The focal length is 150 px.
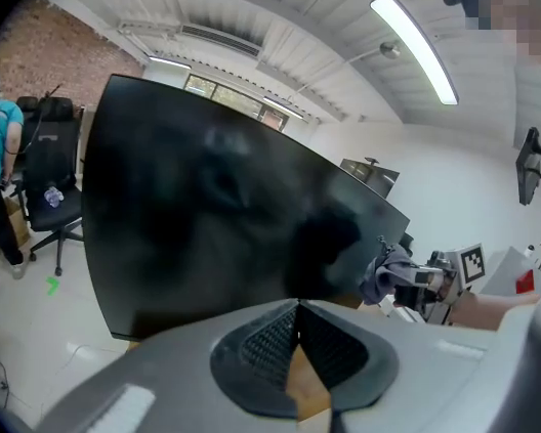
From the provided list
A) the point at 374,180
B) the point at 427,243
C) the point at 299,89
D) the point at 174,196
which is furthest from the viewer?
the point at 299,89

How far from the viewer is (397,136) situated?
1.968 metres

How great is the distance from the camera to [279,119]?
476.1cm

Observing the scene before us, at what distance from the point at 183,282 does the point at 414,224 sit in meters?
2.331

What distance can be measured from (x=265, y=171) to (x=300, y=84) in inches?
158.57

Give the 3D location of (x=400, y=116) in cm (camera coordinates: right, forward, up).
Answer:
(202.9, 175.7, 169.7)

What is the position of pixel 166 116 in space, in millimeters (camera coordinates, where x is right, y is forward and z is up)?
(-100, 122, 95)

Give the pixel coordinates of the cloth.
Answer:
(384, 274)

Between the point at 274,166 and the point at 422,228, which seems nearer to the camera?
the point at 274,166

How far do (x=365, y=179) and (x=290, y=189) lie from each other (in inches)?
90.61

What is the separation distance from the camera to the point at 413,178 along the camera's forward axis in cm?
162.1

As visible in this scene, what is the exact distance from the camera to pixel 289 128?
479.2 cm

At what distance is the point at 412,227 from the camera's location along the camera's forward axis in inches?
58.66

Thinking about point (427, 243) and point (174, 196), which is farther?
point (427, 243)

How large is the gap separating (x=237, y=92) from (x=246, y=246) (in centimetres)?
570.1

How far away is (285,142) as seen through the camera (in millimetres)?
167

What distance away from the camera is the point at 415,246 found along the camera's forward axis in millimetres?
1390

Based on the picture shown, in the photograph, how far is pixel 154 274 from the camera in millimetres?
163
